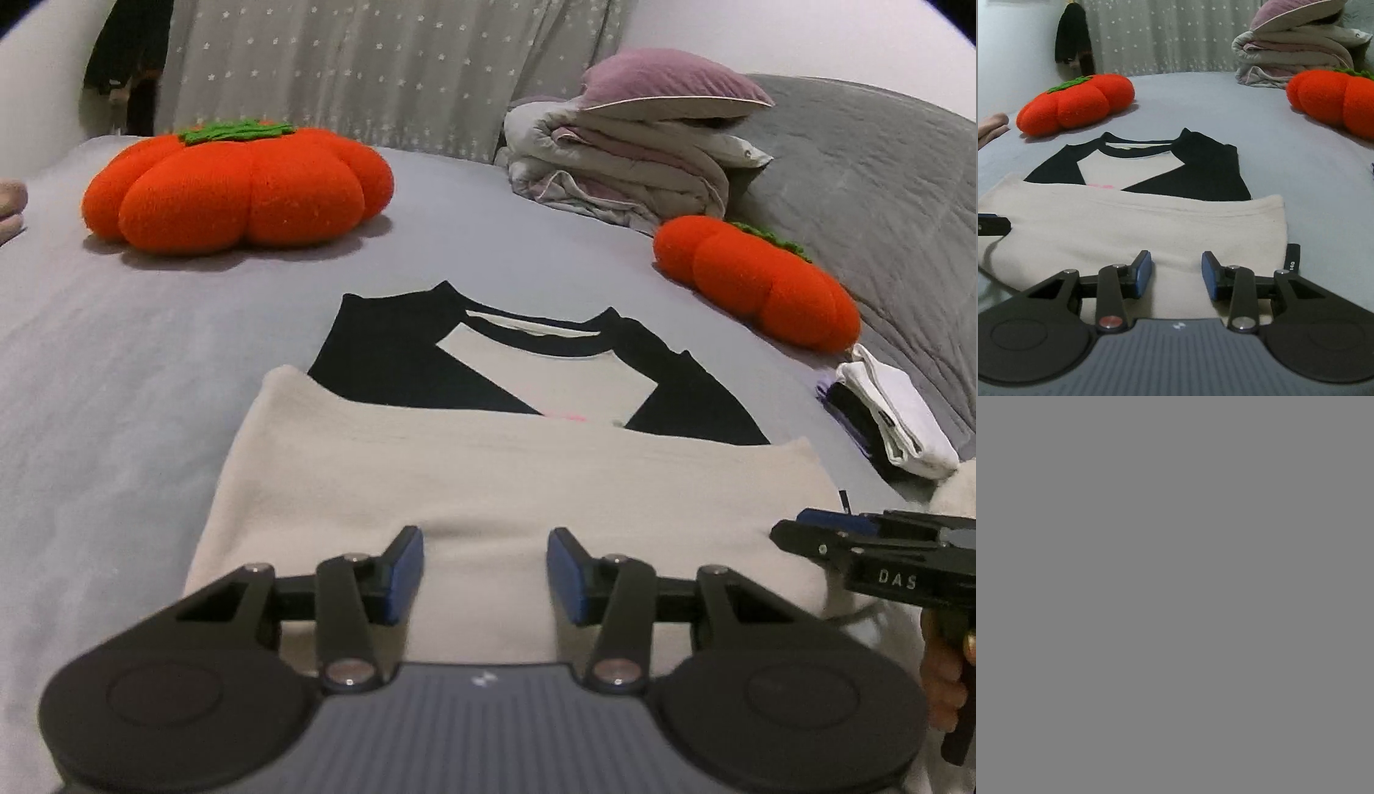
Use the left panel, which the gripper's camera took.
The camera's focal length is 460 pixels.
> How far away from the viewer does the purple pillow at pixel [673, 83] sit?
About 26.0in
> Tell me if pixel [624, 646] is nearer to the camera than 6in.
Yes
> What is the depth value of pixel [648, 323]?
About 18.4in
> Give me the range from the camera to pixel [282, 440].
About 7.0in
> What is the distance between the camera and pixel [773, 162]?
About 33.3in
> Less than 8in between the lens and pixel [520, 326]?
No
